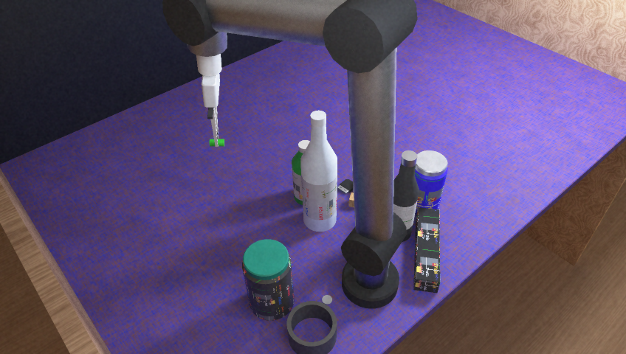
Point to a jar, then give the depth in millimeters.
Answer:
[430, 178], 1079 millimeters

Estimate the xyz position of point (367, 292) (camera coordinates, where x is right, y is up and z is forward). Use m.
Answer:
(0.107, -0.226, 0.984)

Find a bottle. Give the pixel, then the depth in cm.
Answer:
(319, 178), 102.0 cm

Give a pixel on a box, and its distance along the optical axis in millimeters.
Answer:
(427, 251), 1047 millimeters

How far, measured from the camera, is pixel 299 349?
915 mm

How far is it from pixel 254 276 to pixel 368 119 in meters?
0.361

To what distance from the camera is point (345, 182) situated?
1237 millimetres

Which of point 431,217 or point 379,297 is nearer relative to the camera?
point 379,297

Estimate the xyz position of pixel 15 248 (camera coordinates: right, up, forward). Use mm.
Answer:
(-315, -75, 533)

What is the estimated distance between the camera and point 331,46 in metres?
0.649

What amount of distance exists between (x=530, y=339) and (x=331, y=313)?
1.199 meters

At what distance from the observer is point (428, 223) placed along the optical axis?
1099 millimetres

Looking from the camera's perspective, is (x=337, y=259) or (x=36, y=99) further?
(x=36, y=99)

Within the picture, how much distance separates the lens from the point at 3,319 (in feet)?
6.272

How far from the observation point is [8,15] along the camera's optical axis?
1150 mm

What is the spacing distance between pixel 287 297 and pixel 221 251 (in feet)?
0.743

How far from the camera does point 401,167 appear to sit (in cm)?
98.7

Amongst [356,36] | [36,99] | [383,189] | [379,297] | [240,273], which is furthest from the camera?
[36,99]

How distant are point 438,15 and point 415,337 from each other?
118.1cm

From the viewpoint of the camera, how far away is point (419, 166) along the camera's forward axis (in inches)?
42.54
